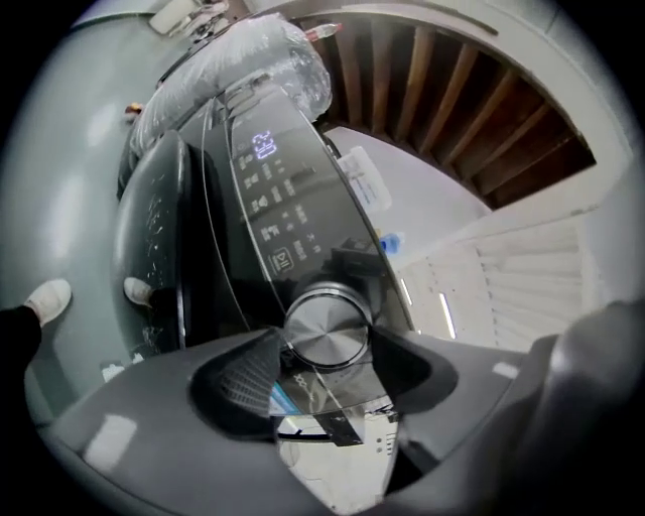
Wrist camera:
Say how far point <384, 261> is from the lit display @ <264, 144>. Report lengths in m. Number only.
0.162

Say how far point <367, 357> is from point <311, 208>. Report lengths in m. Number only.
0.134

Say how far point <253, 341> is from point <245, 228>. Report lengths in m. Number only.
0.098

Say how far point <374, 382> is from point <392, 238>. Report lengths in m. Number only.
0.309

